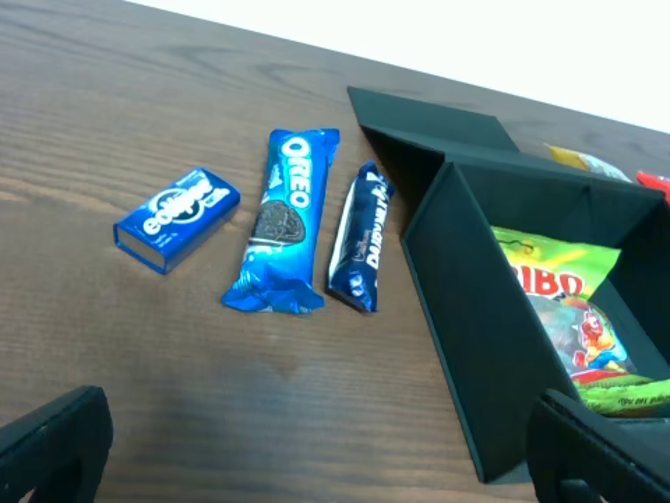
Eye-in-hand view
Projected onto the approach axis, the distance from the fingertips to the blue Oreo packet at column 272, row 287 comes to 149 millimeters.
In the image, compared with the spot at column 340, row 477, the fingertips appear higher.
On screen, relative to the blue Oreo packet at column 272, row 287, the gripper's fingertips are lower.
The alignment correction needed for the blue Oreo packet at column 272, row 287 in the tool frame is 23 millimeters left and 57 millimeters down.
